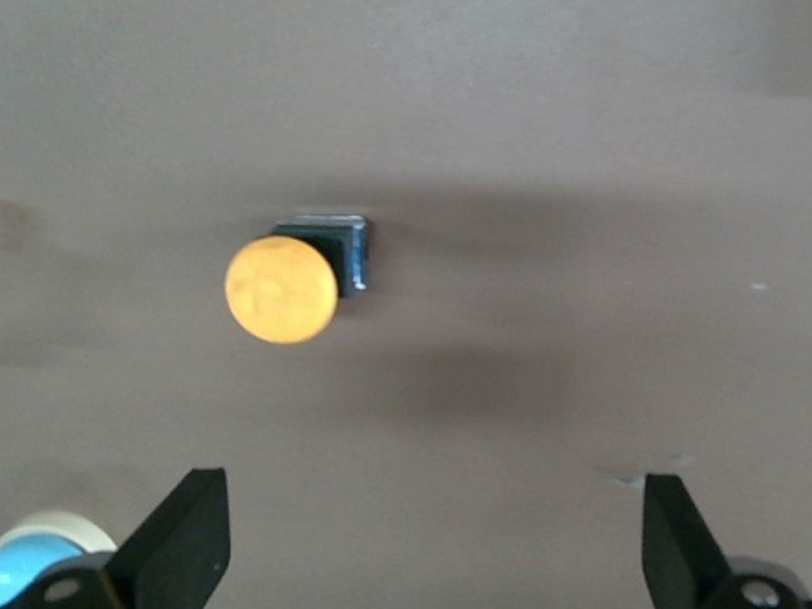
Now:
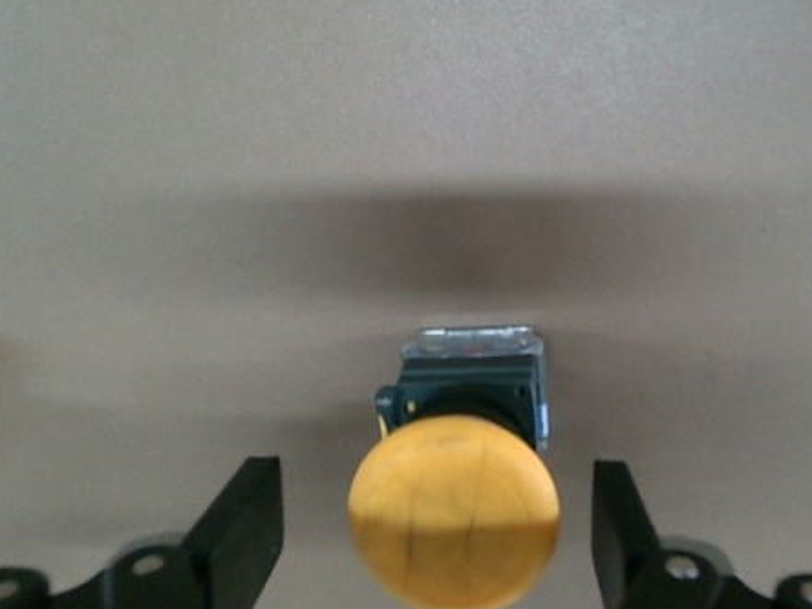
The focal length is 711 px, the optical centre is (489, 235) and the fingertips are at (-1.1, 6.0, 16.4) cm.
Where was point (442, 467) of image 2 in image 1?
[272, 259]
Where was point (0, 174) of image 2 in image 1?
[29, 100]
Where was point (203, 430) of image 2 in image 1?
[157, 272]
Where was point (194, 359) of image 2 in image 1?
[152, 227]
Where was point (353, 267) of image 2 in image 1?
[254, 177]
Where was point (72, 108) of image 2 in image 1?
[78, 61]
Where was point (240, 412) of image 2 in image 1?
[181, 262]
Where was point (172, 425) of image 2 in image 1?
[137, 268]
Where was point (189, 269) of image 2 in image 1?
[150, 170]
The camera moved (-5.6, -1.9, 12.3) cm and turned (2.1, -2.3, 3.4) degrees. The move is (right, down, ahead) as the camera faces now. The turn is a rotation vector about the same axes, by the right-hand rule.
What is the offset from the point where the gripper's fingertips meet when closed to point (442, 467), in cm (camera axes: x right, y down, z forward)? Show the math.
In image 1: (272, 259)
Lens distortion: small
With the camera's turn undone = (272, 259) rotated by (-2.1, 2.3, -3.4) degrees = (305, 297)
Parallax in y = 297 - 467 = -170 px
Pixels from centre = 297 - 235 = 62 px
Depth = (focal length · move down - pixels from centre · move ahead) / parallax = (711 · (-1.9) - 62 · 12.3) / (-170) = (-1350.9 - 762.6) / (-170) = -2113.5 / (-170) = 12.4 cm
Right of the camera = (x - centre x) · depth / focal length = (442 - 489) · 12.4 / 711 = -0.8 cm
Down from the camera = (y - centre y) · depth / focal length = (467 - 235) · 12.4 / 711 = 4.0 cm
Offset = (right, down, depth) - fingertips = (-0.8, 4.0, 12.4) - (-1.1, 6.0, 16.4) = (0.3, -2.0, -4.0) cm
Would closing now pinch that exact spot? no
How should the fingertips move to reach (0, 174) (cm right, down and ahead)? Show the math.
In image 1: (29, 100)
Lens distortion: small
With the camera's turn undone = (29, 100) rotated by (-2.1, 2.3, -3.4) degrees = (65, 156)
Parallax in x = 65 - 0 = 65 px
Pixels from centre = 65 - 489 = -424 px
Depth = (focal length · move right - pixels from centre · move ahead) / parallax = (711 · (-5.6) - (-424) · 12.3) / 65 = (-3981.6 - (-5215.2)) / 65 = 1233.6 / 65 = 19.0 cm
Right of the camera ≈ -13.2 cm
Down from the camera ≈ -1.6 cm
Offset = (right, down, depth) - fingertips = (-13.2, -1.6, 19.0) - (-1.1, 6.0, 16.4) = (-12.1, -7.6, 2.6) cm
Would closing now pinch that exact spot? no
